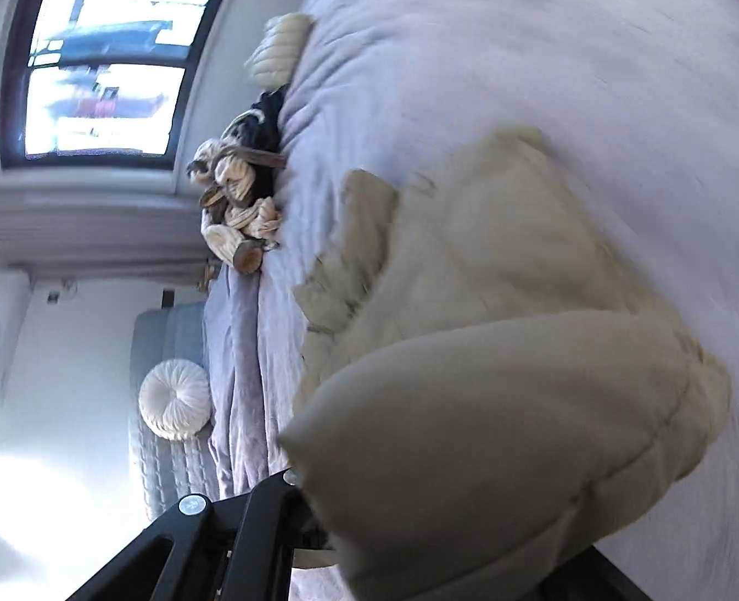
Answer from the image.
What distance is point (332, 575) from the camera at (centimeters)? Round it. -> It's 50 centimeters away.
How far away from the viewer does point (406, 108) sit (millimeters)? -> 401 millimeters, roughly.
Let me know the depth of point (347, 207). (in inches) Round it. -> The camera is 16 inches from point (347, 207).
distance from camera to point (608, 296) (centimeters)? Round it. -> Approximately 17 centimeters.
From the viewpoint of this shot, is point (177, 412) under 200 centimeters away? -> Yes.
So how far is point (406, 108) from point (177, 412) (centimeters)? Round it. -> I get 139 centimeters.
